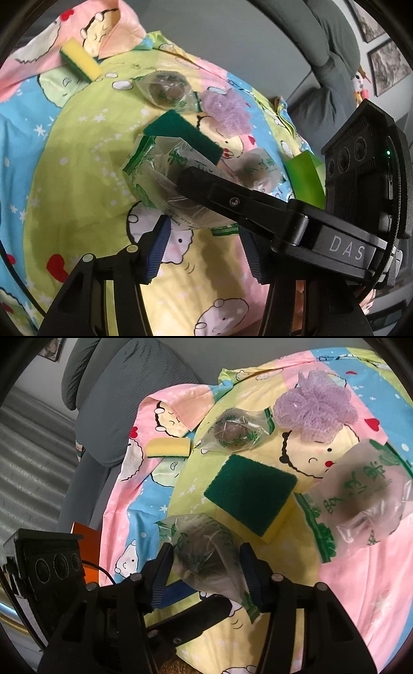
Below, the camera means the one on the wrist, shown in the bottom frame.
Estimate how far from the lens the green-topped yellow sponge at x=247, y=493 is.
I'd say 149 millimetres.
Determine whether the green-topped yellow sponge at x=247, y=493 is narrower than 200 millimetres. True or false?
true
